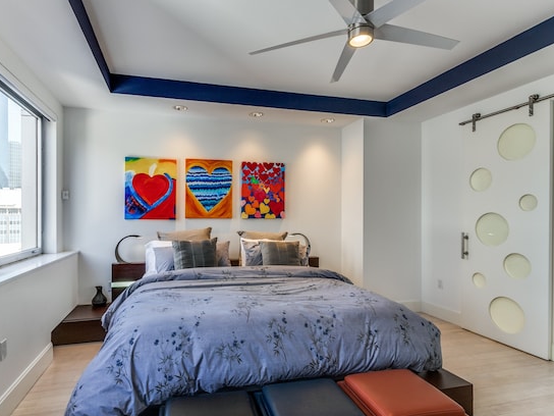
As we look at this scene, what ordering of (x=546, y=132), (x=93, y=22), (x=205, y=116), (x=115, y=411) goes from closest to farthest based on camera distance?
(x=115, y=411)
(x=93, y=22)
(x=546, y=132)
(x=205, y=116)

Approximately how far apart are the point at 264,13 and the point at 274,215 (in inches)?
96.2

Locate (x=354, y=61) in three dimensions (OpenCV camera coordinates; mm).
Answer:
(698, -1318, 3001)

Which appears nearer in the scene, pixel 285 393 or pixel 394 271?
pixel 285 393

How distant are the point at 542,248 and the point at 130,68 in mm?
4099

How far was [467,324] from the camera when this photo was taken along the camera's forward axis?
3.74 meters

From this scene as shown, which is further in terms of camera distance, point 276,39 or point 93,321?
point 93,321

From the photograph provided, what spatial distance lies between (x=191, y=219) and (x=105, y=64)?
6.14 feet

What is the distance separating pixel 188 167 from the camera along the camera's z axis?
3941 mm

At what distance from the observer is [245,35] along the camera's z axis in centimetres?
254

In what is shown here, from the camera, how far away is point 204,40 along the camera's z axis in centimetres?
258

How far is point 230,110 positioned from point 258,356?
2801 millimetres

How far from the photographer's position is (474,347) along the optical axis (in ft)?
10.7

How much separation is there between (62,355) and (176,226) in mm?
1684

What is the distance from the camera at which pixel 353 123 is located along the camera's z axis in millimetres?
4320

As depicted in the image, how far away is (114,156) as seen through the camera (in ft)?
12.3

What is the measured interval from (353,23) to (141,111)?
2752mm

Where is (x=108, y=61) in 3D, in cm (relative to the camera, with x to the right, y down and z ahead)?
(-151, -131, 288)

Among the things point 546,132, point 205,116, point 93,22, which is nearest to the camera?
point 93,22

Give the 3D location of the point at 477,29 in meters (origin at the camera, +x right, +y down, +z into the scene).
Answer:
(1.48, -1.33, 2.52)

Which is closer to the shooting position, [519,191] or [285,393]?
[285,393]

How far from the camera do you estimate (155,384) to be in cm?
156

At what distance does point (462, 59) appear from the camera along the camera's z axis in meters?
3.02
